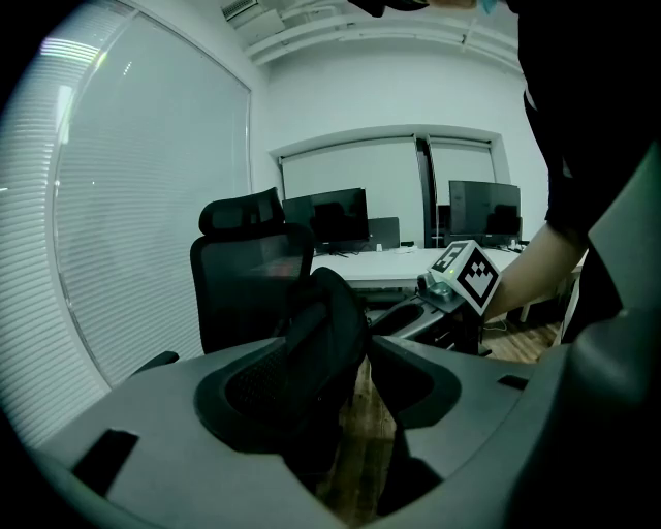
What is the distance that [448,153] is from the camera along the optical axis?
1137mm

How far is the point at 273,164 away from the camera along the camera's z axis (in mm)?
1413

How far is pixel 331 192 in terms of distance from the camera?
3.524 feet

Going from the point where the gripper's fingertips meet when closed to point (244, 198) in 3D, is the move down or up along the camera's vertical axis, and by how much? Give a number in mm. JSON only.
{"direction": "up", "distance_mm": 313}

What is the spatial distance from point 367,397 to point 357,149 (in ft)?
6.607

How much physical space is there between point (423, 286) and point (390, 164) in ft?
4.858

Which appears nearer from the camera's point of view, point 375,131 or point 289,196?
point 375,131

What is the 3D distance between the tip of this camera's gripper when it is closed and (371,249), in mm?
1211

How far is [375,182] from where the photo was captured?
4.406 feet

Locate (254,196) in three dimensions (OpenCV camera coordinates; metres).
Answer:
(-0.302, -0.259, 0.564)

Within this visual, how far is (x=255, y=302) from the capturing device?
0.534 meters

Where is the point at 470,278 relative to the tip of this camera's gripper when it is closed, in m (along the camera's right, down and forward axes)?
(0.154, -0.034, 0.035)

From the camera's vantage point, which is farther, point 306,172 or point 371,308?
point 371,308

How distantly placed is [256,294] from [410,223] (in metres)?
1.394

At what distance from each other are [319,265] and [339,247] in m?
0.371

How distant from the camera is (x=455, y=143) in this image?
3.543 feet

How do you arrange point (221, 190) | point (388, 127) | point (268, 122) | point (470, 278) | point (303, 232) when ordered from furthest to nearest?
point (268, 122) → point (388, 127) → point (221, 190) → point (303, 232) → point (470, 278)

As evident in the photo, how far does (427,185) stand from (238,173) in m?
1.677

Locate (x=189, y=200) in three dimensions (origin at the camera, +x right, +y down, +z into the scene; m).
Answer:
(-0.770, -0.332, 0.653)

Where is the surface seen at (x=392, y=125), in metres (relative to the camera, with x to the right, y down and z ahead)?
(0.543, -1.180, 1.047)

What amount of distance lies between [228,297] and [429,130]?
6.390ft

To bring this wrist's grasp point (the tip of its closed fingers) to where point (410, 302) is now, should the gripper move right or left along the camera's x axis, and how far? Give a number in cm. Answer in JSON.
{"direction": "right", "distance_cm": 11.5}

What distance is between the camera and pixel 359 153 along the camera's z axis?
131.0 centimetres

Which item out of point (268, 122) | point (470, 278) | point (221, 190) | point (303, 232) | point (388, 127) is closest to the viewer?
point (470, 278)

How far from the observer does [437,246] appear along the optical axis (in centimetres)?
137.6

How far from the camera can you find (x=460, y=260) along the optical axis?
15.1 cm

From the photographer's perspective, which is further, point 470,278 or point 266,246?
point 266,246
